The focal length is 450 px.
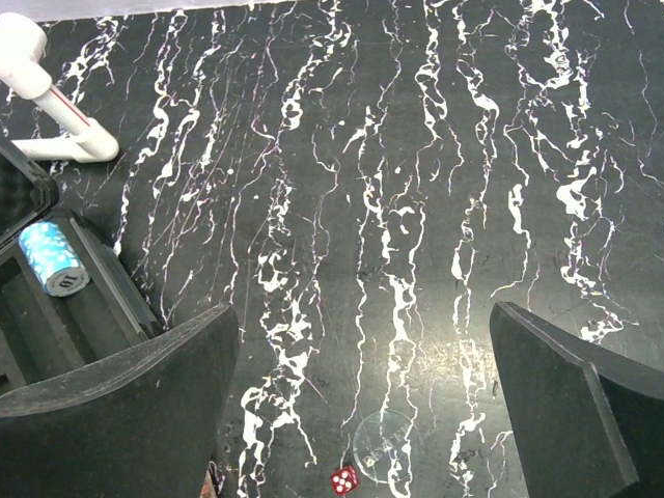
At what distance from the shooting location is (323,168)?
0.493m

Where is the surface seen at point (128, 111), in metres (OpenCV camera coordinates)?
(-0.256, -0.174, 0.592)

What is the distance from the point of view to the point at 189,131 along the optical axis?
1.824ft

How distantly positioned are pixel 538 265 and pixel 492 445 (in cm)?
16.5

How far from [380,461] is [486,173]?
11.38 inches

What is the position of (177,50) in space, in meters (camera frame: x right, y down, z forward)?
(-0.201, -0.262, 0.611)

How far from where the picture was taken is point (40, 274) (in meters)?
0.442

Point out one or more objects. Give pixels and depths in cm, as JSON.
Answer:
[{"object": "marbled table", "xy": [553, 156], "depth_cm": 43.5}]

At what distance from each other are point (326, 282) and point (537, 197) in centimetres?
22.3

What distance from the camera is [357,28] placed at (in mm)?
555

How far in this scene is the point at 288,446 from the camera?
1.306 ft

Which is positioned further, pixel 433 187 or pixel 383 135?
pixel 383 135

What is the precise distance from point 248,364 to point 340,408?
9.9 centimetres

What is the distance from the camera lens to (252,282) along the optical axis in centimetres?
46.4

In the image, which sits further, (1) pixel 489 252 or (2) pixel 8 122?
(2) pixel 8 122

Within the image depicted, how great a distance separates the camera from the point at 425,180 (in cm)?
45.9

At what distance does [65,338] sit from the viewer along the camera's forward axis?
42.7 centimetres

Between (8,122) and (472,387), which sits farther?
(8,122)
